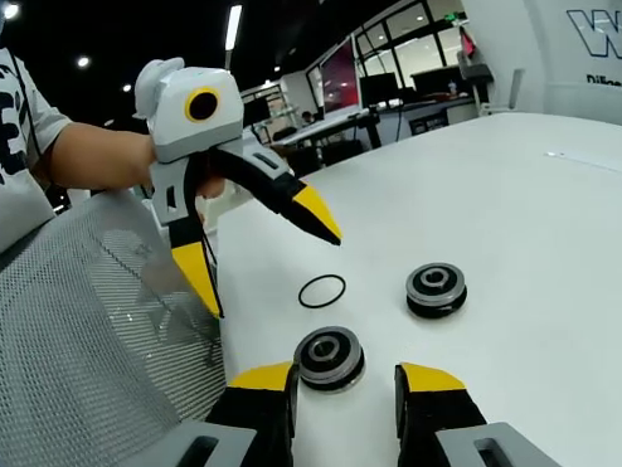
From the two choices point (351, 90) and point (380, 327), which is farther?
point (351, 90)

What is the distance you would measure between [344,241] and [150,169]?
214mm

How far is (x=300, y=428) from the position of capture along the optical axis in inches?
4.85

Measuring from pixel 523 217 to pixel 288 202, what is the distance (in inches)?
9.30

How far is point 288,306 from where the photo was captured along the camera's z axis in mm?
228

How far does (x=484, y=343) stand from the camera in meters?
0.126

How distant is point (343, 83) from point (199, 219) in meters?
0.736

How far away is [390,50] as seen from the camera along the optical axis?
3.261 metres

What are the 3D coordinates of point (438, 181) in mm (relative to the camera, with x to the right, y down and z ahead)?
(191, -79, 363)

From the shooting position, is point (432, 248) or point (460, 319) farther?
point (432, 248)

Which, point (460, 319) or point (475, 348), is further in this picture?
point (460, 319)

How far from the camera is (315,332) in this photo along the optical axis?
0.544ft

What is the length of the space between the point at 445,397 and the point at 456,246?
182 mm

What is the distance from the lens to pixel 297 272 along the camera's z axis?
0.275 meters

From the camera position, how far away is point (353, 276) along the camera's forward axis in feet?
0.775

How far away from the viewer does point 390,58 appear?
10.946ft

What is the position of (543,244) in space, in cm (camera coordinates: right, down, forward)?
(20.2, 1.0, 16.7)
